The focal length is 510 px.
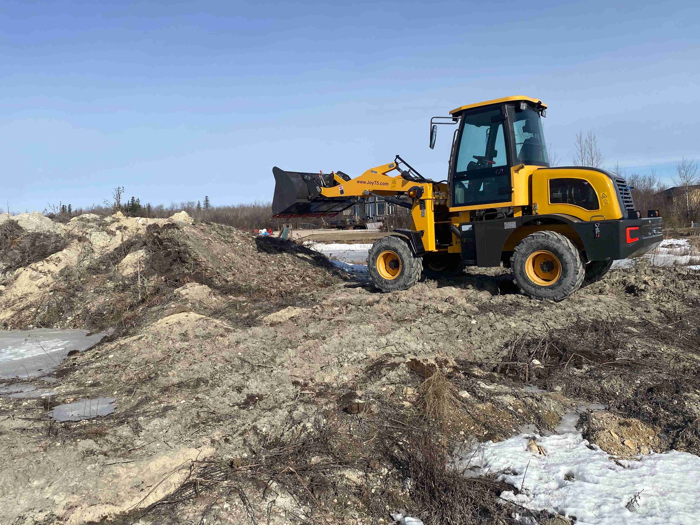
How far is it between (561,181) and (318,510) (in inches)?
243

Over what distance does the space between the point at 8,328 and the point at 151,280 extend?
2.52m

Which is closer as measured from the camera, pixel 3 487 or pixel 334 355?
pixel 3 487

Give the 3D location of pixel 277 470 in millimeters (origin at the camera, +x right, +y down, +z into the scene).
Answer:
(-498, 1432, 3528)

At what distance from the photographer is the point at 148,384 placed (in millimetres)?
5264

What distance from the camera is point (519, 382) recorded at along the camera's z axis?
5255mm

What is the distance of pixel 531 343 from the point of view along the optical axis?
19.9 ft

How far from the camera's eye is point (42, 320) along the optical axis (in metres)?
9.23

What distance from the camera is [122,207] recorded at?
53.4 feet

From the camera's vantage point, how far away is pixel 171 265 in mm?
10412

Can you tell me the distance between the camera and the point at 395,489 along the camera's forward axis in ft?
11.2

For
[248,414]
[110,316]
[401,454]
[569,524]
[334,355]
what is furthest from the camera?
[110,316]

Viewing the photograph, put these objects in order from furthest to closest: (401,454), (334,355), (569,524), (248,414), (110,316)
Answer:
1. (110,316)
2. (334,355)
3. (248,414)
4. (401,454)
5. (569,524)

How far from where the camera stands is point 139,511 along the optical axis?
10.2 feet

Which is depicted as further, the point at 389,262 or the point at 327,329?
the point at 389,262

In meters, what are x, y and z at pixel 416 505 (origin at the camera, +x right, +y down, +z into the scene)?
(0.42, 1.55, 3.27)

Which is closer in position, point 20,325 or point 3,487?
point 3,487

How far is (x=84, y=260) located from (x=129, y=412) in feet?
24.0

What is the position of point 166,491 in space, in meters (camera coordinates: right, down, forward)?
(-1.19, 1.48, 3.32)

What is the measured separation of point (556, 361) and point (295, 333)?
10.5ft

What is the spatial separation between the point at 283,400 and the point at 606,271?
260 inches

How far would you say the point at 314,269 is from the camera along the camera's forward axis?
39.5 ft

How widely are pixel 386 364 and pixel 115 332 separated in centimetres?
471
